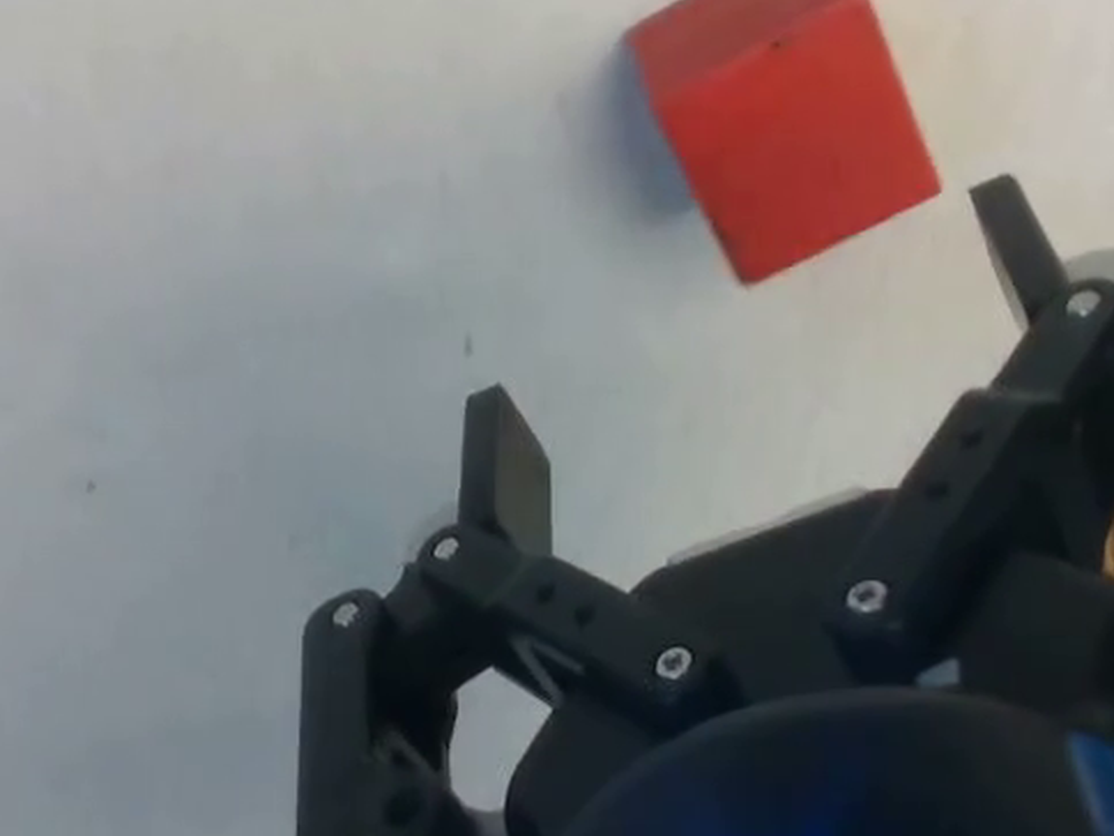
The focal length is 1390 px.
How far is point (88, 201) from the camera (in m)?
0.35
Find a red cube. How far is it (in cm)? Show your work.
Location: (772, 84)
Opposite edges: (679, 159), (889, 53)
Span in the image = √((889 - 679)² + (159 - 53)²) = 235 px
Actual span ≈ 4.7 cm
Distance from the camera = focal length · actual span / span in the image = 1390 · 4.7 / 235 = 27.8 cm
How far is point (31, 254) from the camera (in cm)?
35.6
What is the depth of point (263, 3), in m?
0.32
